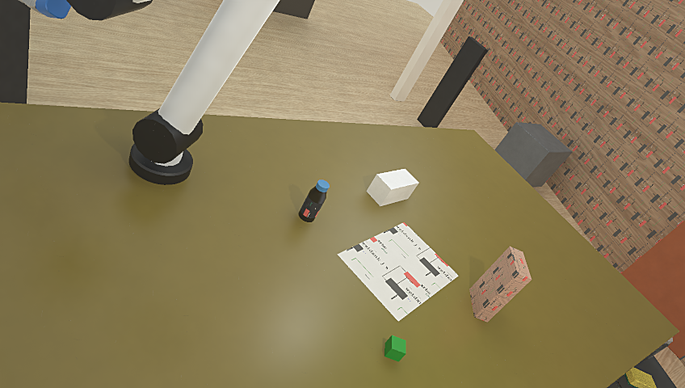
The spot at (313,118) is how far from the camera?
Answer: 2917 mm
How much distance separates the camera from the block at (395,348)?
Answer: 933 mm
Is the box at (392,187) at a shallower depth than the spot at (209,325)? True or false?
Answer: False
I'd like the distance from the camera to the spot at (206,385).
Answer: 752 mm
Depth of the bottle at (313,201) from the viewer?
Answer: 1117 mm
How far away from the viewer does the spot at (407,141) sit?
Answer: 1741 mm
